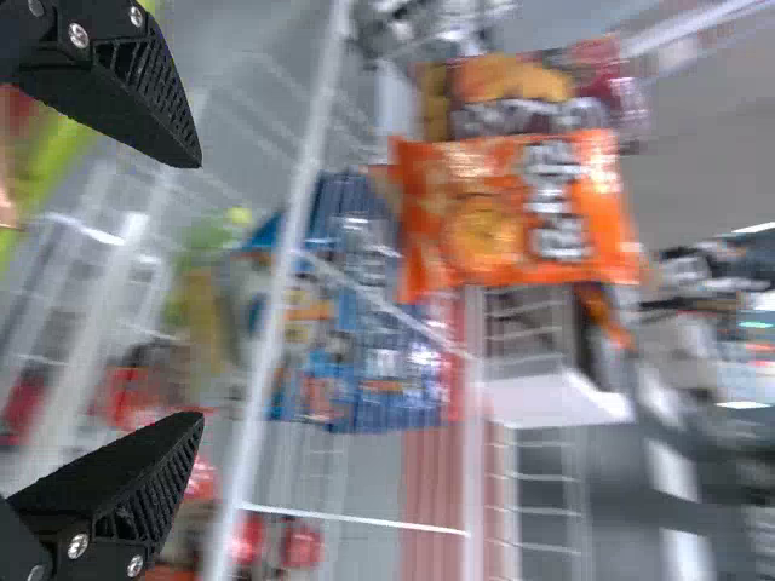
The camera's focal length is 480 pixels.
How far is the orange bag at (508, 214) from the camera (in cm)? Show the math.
Real size ~ 21.4 cm
Opposite edges: (401, 220), (623, 209)
Size in pixels = sqrt((623 - 401)**2 + (220 - 209)**2) = 222 px
Distance from the camera = focal length * real size / size in pixels = 480 * 21.4 / 222 = 46.3 cm
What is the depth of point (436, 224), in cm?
42.8
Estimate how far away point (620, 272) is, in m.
0.445
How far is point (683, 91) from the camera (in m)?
1.540
